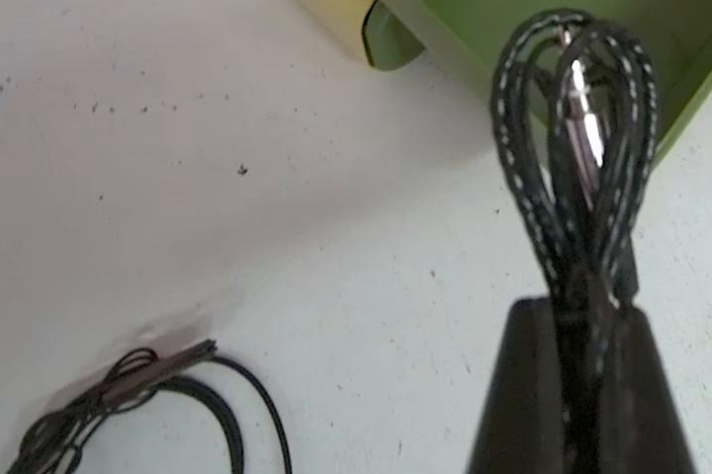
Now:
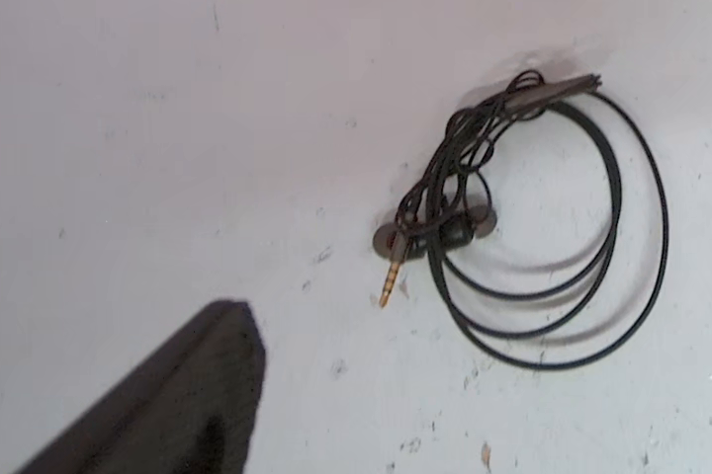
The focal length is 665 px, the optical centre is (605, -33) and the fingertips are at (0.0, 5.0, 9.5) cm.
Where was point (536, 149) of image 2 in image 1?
[143, 439]
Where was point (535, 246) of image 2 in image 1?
out of view
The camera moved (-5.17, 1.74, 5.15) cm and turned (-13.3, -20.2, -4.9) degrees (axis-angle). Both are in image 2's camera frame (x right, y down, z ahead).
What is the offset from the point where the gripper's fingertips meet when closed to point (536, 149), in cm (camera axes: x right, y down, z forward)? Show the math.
Same point in image 1: (143, 439)
Lens distortion: small
Without the rotation = (143, 439) rotated by (13.3, 20.2, 4.9) degrees = (439, 166)
Disparity in x = 439 - 536 = -97 px
Pixels from centre = 439 - 605 = -166 px
Depth = (focal length * move right - pixels from centre * move ahead) / disparity = (665 * (-5.17) - (-166) * 5.15) / (-97) = (-3438.05 - (-854.9)) / (-97) = -2583.15 / (-97) = 26.6 cm
Right of the camera: about -2.8 cm
Down from the camera: about 6.8 cm
Offset = (right, down, depth) - fingertips = (-2.8, 6.8, 26.6) - (0.0, 5.0, 9.5) = (-2.8, 1.8, 17.1) cm
Between the fingers? no
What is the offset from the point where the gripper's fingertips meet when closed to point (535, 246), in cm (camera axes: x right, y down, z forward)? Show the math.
Same point in image 1: out of view, so can't triangulate
Depth by eye: about 25.4 cm
Right of the camera: about -2.7 cm
Down from the camera: about 10.0 cm
Offset = (right, down, depth) - fingertips = (-2.7, 10.0, 25.4) - (0.0, 5.0, 9.5) = (-2.7, 5.0, 15.9) cm
Between the fingers? no
